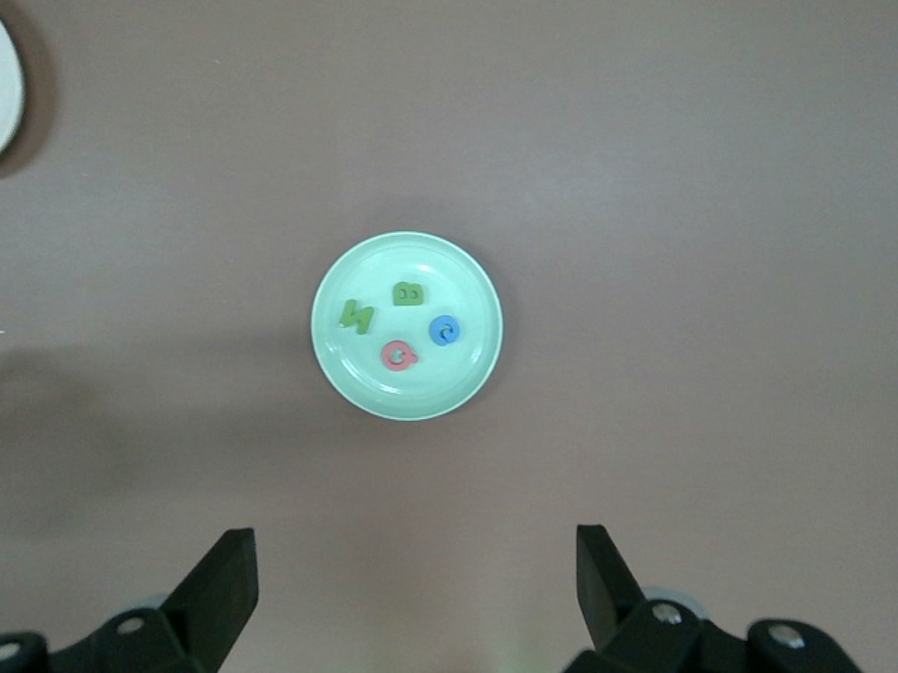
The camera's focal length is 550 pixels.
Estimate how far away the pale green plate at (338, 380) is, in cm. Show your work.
Physical span ≈ 20.0 cm
Edge pixels: (310, 326), (503, 326)
Apparent span = 503 − 310 = 193 px
Distance from the camera = focal length × physical span / apparent span = 550 × 20.0 / 193 = 57.0 cm
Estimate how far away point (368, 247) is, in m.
0.56
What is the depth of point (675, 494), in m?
0.62
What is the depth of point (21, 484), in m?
0.62
